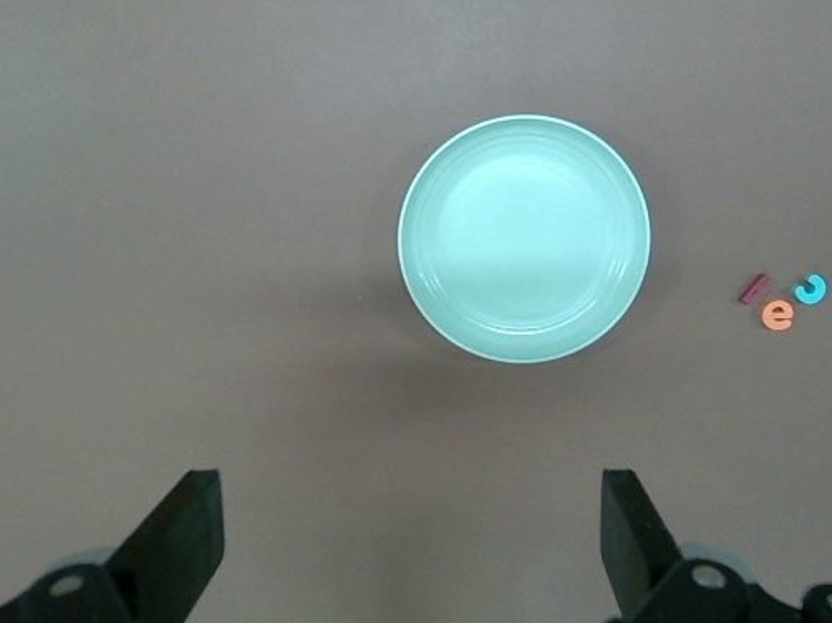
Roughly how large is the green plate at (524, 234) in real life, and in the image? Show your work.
Real size ≈ 19.5 cm
Edges: (398, 239), (648, 239)
Apparent size = 648 - 398 = 250 px
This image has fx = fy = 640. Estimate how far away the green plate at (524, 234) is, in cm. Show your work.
Distance from the camera = focal length · real size / apparent size = 640 · 19.5 / 250 = 49.9 cm
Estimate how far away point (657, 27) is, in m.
0.50
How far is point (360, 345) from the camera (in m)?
0.54
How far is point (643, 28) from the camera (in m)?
0.50
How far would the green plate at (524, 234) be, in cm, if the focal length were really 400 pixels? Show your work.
Distance from the camera = focal length · real size / apparent size = 400 · 19.5 / 250 = 31.2 cm
